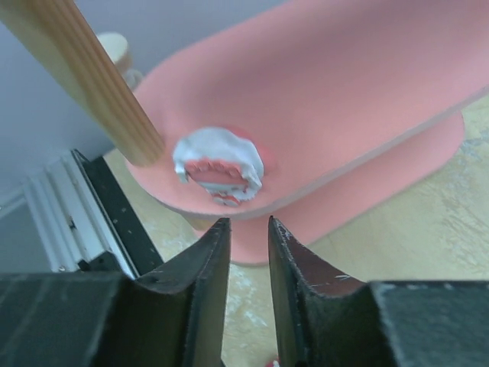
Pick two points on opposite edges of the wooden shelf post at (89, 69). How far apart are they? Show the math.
Physical size ≈ 2.9 cm
Edge pixels: (66, 91), (106, 54)
Size in pixels = sqrt((106 - 66)^2 + (91 - 54)^2) = 54 px
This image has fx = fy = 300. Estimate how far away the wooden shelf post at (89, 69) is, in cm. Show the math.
Depth = focal length * physical size / size in pixels = 300 * 2.9 / 54 = 16.1 cm
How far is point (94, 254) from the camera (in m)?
0.407
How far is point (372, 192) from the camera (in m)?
0.370
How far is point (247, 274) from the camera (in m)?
0.371
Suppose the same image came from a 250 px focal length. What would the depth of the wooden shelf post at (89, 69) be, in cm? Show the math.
Depth = focal length * physical size / size in pixels = 250 * 2.9 / 54 = 13.4 cm
